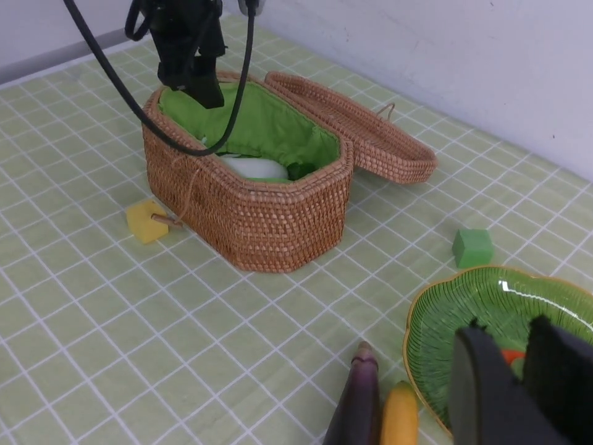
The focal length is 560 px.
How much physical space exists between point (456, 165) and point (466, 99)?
0.135 meters

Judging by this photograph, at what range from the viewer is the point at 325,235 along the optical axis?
0.645 meters

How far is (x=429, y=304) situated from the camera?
594mm

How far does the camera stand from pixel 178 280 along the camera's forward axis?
637 millimetres

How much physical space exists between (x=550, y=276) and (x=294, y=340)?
0.327 m

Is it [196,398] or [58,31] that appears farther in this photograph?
[58,31]

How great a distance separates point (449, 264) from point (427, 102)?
378mm

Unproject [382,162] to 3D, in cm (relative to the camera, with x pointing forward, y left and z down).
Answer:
(64.5, -9.9, -6.9)

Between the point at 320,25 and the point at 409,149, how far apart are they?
0.453 meters

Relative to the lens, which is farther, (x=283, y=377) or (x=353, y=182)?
(x=353, y=182)

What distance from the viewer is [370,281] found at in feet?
2.157

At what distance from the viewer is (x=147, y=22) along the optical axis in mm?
479

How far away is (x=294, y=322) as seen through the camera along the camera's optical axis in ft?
1.981

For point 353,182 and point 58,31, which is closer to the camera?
point 353,182

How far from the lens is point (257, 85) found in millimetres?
717

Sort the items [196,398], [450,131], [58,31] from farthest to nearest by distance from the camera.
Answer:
[58,31], [450,131], [196,398]

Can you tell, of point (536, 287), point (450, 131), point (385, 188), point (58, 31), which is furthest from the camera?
point (58, 31)

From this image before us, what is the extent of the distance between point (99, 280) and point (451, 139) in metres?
0.570

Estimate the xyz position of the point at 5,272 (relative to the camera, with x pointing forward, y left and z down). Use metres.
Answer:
(0.631, 0.328, 0.056)

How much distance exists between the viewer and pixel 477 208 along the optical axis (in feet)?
2.528

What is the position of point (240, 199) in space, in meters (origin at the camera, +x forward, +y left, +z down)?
(0.567, 0.057, -0.024)

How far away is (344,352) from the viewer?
58.0cm

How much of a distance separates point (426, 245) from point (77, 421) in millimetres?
442
